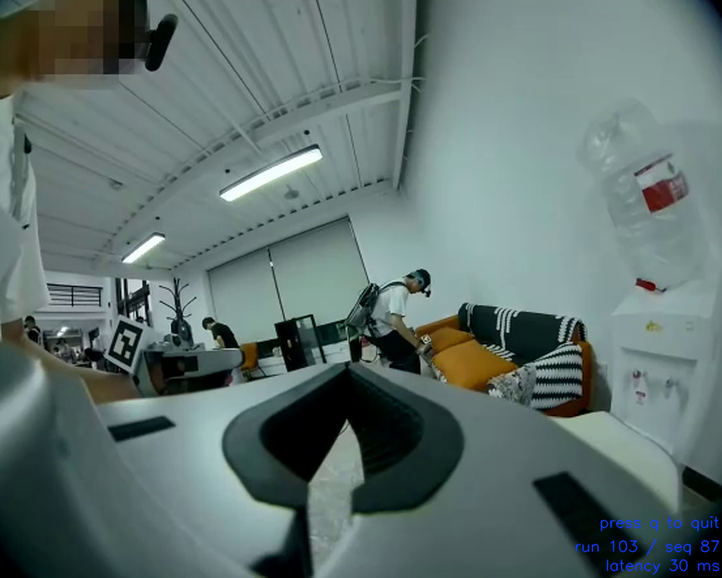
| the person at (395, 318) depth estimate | 5.5 feet |
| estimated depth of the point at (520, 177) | 2.8 feet |
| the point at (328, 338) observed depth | 12.0 feet |
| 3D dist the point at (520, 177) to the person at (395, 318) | 4.5 feet |
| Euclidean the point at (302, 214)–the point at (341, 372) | 12.6 feet |
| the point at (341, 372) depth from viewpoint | 0.3 feet |
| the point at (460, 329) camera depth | 7.6 feet |
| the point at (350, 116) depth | 5.4 feet |
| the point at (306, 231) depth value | 12.1 feet |
